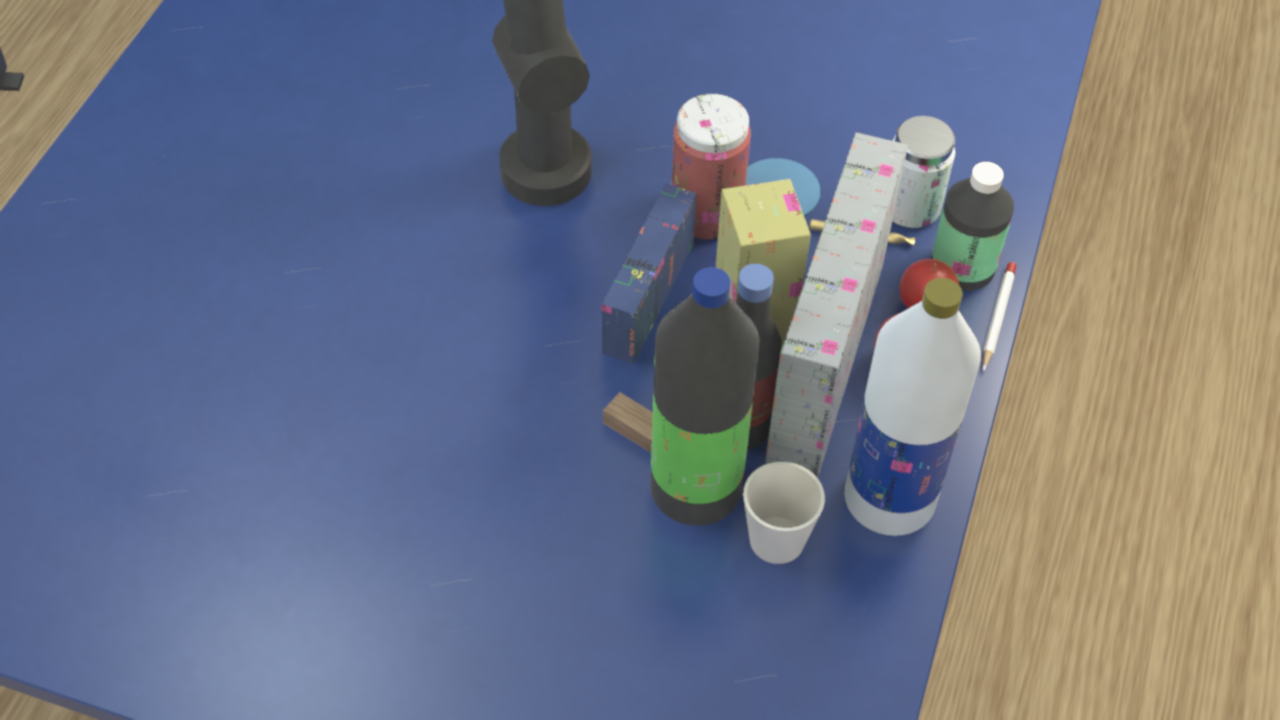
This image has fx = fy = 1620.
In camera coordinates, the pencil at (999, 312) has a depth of 5.5 feet.
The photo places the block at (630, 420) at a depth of 5.2 feet.
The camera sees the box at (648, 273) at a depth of 5.3 feet.
